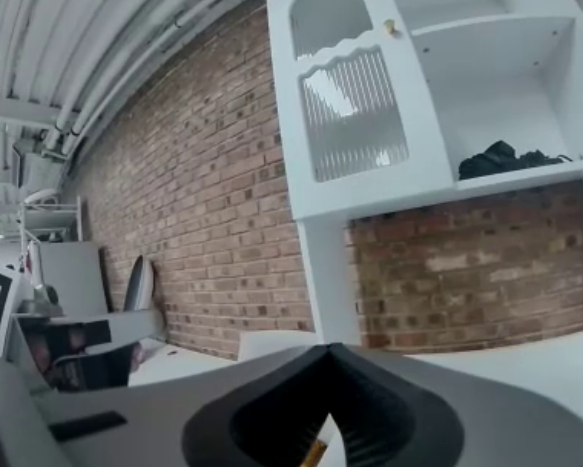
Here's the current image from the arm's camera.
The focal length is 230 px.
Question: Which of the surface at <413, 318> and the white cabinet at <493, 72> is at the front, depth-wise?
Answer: The white cabinet at <493, 72>

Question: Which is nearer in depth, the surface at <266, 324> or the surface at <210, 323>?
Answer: The surface at <266, 324>

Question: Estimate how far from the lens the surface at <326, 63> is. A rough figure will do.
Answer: Roughly 408 millimeters

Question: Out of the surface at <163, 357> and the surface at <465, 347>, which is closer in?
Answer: The surface at <465, 347>

